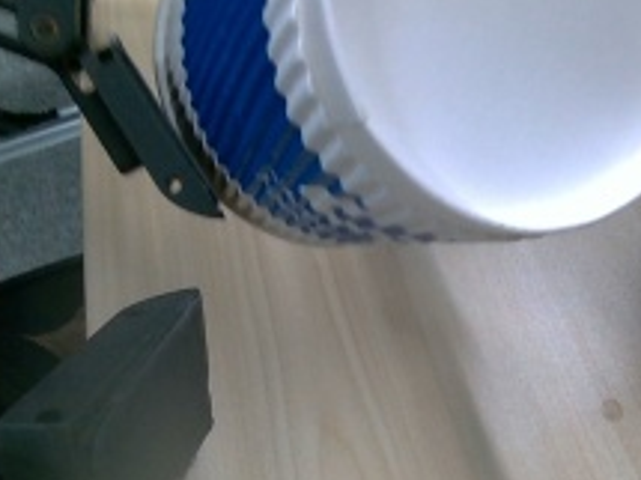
### Pixel (484, 70) is how far from the camera?
7.7 centimetres

### Could you estimate how far pixel (174, 451) is from the camera?
8.2 centimetres

### camera to pixel (368, 275) distance pls
21.5 centimetres

### When you look at this picture and think about how far things are from the camera, which would you say is nearer, pixel (582, 293) or pixel (73, 359)?
pixel (73, 359)

